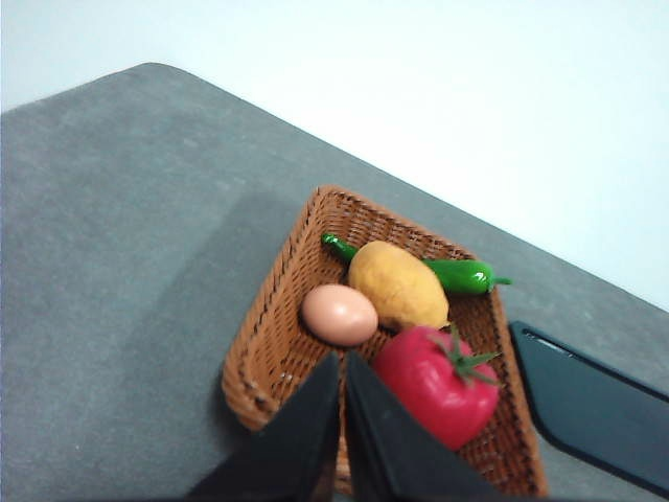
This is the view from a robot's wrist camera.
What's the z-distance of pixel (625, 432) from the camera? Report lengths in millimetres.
472
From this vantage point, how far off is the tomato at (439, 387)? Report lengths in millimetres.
281
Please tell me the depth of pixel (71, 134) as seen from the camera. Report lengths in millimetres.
450
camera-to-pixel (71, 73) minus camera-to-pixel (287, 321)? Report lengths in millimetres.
374
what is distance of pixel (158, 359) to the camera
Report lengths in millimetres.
299
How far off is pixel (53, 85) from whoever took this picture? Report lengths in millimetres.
719
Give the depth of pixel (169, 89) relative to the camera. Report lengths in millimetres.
640
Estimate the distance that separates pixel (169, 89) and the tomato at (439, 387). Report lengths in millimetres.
548
